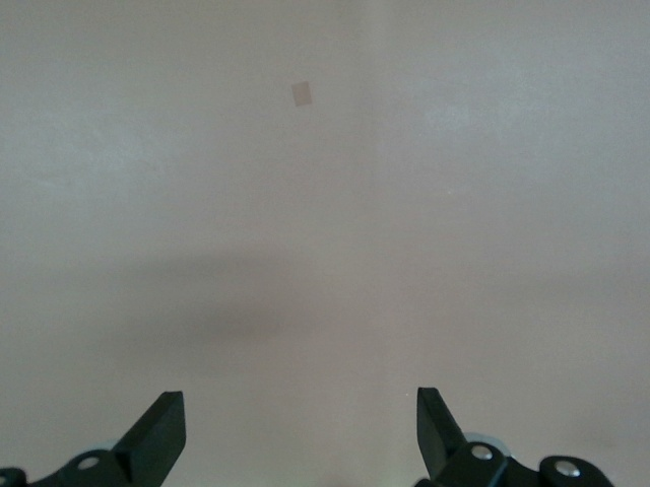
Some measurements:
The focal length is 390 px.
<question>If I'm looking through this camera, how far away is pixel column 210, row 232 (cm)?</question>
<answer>57.4cm</answer>
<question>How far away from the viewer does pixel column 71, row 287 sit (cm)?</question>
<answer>59.7cm</answer>
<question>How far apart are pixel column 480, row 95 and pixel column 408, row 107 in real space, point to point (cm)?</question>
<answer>9.7cm</answer>
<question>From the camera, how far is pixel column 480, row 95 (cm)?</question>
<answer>52.5cm</answer>
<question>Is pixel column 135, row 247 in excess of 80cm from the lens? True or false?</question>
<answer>false</answer>
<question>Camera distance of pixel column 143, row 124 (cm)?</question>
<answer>54.8cm</answer>
